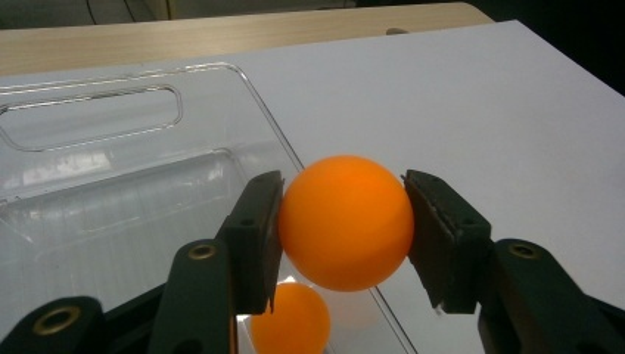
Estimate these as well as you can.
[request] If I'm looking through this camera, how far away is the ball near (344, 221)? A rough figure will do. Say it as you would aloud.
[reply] seven centimetres
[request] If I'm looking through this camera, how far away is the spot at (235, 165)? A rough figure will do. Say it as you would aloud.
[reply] twenty-four centimetres
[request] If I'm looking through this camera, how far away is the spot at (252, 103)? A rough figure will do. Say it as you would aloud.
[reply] eighteen centimetres
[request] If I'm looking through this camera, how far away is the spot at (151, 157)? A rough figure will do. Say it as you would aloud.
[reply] twenty-three centimetres
